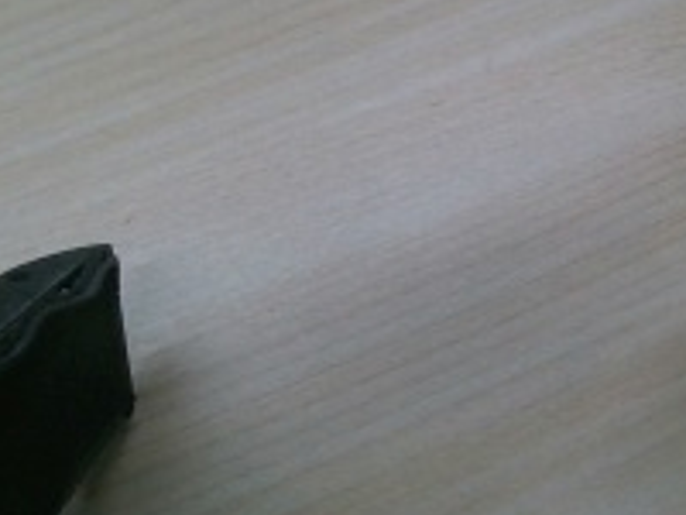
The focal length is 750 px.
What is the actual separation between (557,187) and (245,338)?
5.3 cm

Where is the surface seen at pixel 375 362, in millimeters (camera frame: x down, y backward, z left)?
(14, -103, -5)

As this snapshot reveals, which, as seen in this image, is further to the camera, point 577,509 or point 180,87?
point 180,87

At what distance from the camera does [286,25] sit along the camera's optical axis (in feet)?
0.42

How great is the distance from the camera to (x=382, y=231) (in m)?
0.11

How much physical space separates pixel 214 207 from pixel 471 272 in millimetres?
40

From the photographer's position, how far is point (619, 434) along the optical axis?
0.318 ft

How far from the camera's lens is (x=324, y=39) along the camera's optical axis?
0.13 m

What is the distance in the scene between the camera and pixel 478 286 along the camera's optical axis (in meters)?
0.11

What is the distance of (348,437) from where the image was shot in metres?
0.10

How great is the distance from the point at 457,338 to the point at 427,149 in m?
0.03

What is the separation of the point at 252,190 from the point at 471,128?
0.04 m

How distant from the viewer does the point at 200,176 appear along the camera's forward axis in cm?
11.7

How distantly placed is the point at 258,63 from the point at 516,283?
0.06 metres

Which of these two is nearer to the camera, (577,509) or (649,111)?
(577,509)

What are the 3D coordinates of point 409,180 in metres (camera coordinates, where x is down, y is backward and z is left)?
(-0.012, -0.115, -0.011)

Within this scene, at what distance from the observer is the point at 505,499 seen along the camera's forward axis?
0.09 metres

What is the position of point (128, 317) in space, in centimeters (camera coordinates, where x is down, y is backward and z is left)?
(0.8, -10.7, 2.9)

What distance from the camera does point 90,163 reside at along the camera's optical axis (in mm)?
118

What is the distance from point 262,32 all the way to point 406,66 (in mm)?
26
